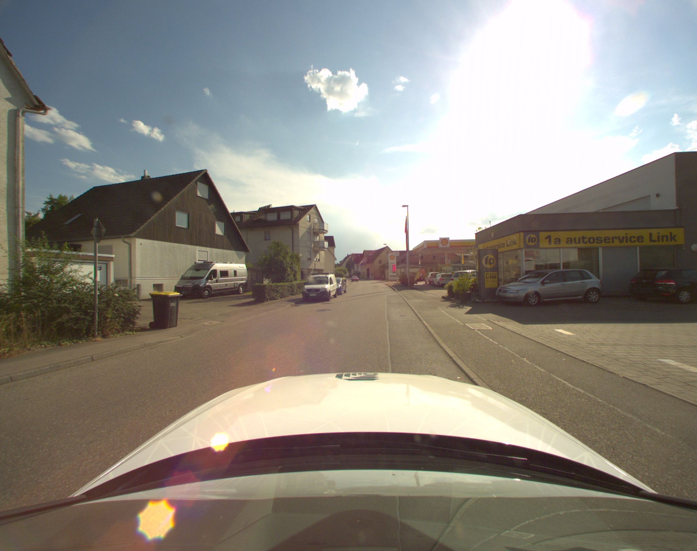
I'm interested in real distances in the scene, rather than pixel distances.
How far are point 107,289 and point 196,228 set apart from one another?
50.9 feet

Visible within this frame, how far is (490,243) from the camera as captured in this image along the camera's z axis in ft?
53.6

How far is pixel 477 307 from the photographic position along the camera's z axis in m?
11.3

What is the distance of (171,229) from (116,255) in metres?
3.56

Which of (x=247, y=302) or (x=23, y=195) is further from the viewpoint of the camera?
(x=247, y=302)

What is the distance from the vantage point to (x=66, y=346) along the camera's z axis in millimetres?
5542

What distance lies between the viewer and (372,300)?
1645cm

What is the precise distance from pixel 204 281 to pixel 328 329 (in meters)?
13.6

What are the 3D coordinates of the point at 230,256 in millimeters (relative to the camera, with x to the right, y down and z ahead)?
(-11541, -1641, 24378)

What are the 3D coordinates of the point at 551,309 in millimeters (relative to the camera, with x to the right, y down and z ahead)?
(7674, 1356, 10117)

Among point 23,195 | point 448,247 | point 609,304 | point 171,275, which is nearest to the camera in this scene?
point 23,195

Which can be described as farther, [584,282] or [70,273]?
[584,282]

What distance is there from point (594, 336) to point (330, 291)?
13515 mm

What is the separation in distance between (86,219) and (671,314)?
107 feet

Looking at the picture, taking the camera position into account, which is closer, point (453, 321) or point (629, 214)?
point (453, 321)

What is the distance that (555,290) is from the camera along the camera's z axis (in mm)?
11040

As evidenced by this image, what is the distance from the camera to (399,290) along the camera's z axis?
25.0 m

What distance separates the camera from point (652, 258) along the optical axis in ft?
70.3

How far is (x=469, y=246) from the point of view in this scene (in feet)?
103

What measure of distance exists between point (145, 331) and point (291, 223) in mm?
29376

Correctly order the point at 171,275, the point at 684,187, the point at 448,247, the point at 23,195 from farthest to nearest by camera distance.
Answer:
the point at 448,247
the point at 171,275
the point at 684,187
the point at 23,195

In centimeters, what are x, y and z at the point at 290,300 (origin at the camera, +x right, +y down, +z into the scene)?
(-424, 173, 1756)

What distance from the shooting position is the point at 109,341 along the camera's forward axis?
5982 mm
